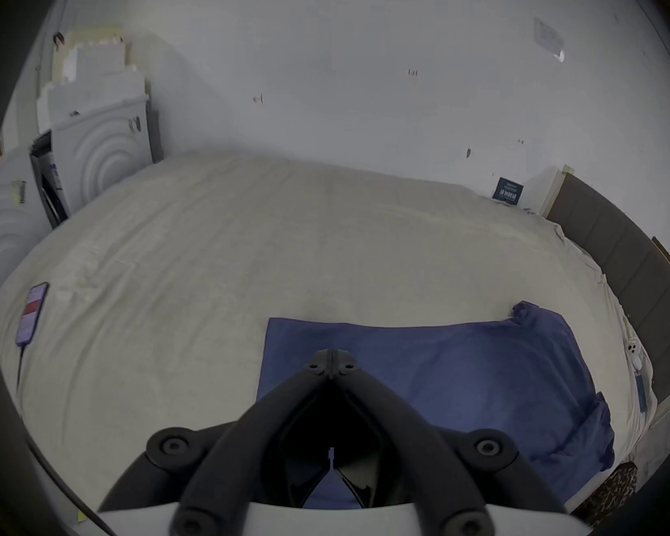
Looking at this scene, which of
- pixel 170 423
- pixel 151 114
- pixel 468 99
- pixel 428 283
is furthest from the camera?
pixel 151 114

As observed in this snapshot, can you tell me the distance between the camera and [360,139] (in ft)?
2.894

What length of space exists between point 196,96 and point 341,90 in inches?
27.84

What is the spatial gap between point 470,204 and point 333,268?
69.2 cm

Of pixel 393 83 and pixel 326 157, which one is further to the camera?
pixel 326 157

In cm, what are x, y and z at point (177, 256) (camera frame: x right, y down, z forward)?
(-29.7, -1.7, 36.9)

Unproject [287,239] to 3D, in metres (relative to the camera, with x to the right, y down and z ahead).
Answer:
(-0.095, -0.056, 0.450)

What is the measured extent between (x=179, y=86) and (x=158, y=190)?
705 mm

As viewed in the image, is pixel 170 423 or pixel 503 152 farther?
pixel 503 152

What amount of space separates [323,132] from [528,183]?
1099mm

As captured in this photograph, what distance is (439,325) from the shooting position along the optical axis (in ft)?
1.125

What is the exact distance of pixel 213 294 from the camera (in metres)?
0.326

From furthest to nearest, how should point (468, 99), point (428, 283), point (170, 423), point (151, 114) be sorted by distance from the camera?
point (151, 114) → point (468, 99) → point (428, 283) → point (170, 423)

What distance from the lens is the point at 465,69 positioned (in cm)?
60.2

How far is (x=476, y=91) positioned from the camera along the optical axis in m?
0.658

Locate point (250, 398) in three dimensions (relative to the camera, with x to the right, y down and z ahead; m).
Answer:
(-0.097, 0.154, 0.232)

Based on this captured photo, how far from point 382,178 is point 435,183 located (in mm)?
282

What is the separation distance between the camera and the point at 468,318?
0.360m

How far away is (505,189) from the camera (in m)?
0.923

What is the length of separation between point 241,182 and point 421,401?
28.15 inches

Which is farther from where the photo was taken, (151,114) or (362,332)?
(151,114)

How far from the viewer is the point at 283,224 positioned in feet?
1.616

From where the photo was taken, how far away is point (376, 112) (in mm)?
797
